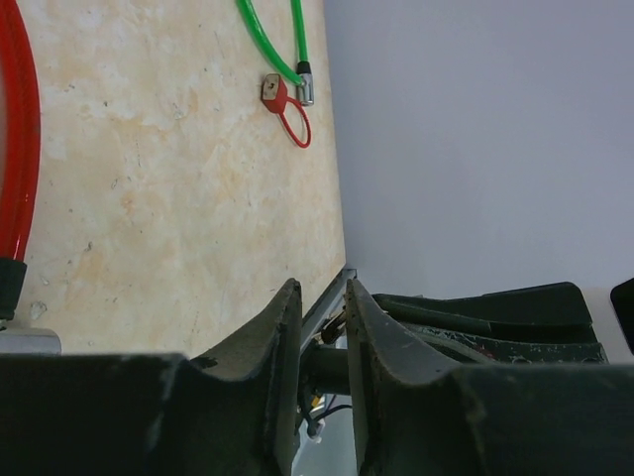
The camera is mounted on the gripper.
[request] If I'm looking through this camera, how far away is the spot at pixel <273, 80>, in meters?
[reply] 0.430 meters.
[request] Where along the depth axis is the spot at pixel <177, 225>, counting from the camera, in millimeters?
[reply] 296 millimeters.
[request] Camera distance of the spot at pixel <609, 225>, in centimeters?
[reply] 65.9 centimeters.
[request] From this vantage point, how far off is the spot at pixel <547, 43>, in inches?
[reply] 24.6 inches.
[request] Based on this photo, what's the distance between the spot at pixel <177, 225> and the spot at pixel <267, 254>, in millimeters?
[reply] 158 millimeters.
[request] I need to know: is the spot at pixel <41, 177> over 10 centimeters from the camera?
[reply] Yep.
